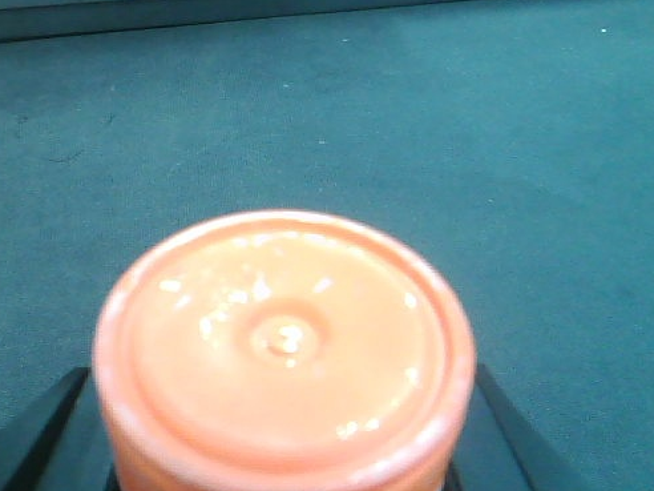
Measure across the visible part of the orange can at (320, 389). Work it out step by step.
True span ≈ 4.7 cm
Endpoints: (99, 389), (471, 389)
Apparent span = 471 − 99 = 372 px
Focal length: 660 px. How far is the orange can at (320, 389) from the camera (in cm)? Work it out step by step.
Depth = focal length × true span / apparent span = 660 × 4.7 / 372 = 8.3 cm
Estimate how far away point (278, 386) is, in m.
0.083
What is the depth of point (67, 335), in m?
0.483
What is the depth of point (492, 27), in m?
0.818
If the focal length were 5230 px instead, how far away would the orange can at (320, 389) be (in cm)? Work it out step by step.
Depth = focal length × true span / apparent span = 5230 × 4.7 / 372 = 66.1 cm
